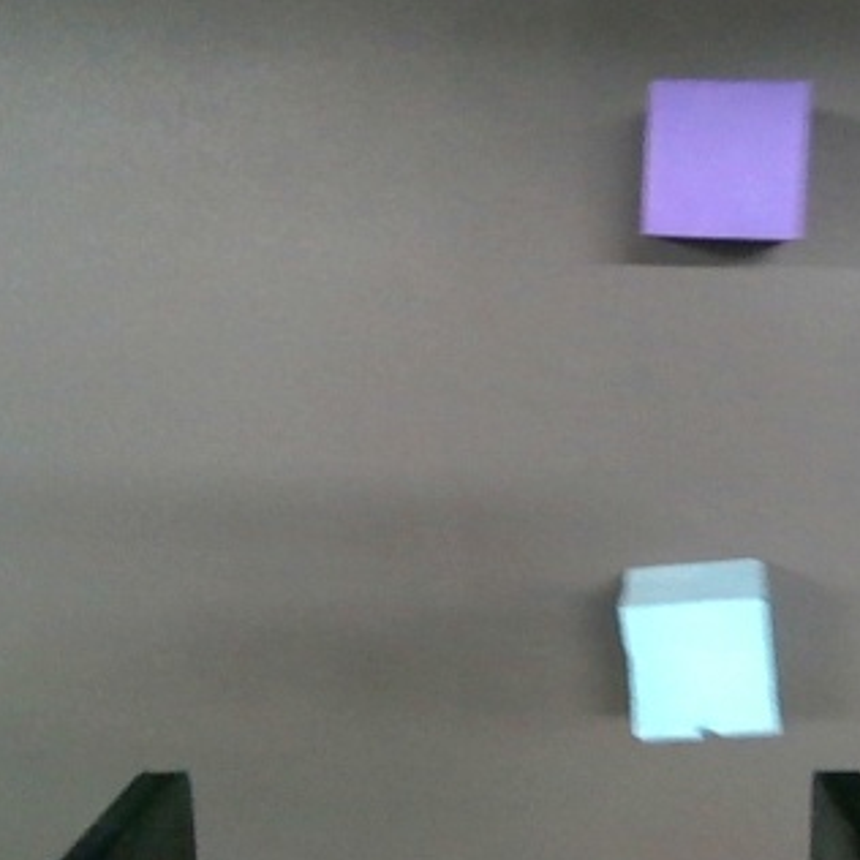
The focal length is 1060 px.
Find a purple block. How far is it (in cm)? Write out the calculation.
Location: (728, 140)
Endpoints: (647, 157), (807, 162)
Span in pixels = sqrt((807 - 647)**2 + (162 - 157)**2) = 160 px
Actual span ~ 6.3 cm
Distance from the camera = focal length * actual span / span in pixels = 1060 * 6.3 / 160 = 41.7 cm
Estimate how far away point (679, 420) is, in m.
0.490
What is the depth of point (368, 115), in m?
0.487
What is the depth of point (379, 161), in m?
0.490
